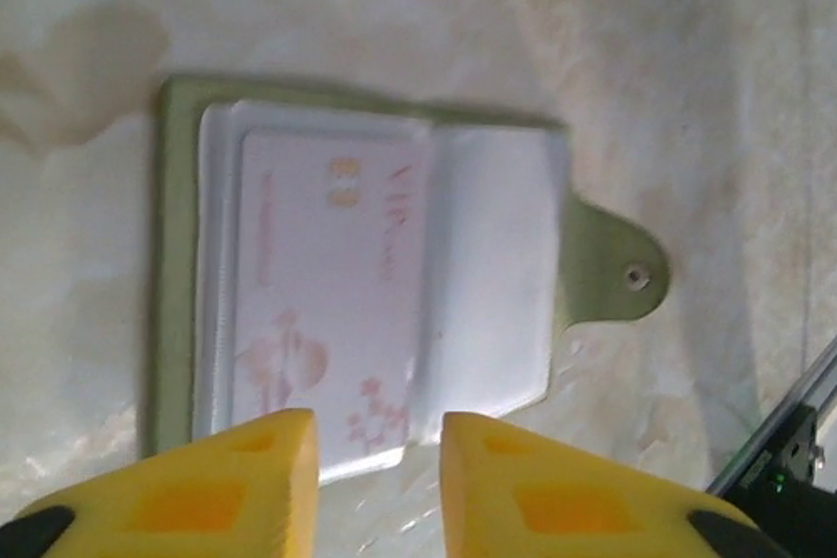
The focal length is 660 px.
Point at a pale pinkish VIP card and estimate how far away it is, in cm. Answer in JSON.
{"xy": [330, 215], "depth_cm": 16.4}
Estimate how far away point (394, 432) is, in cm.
18.5
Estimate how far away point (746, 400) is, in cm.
40.4
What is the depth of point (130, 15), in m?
0.139
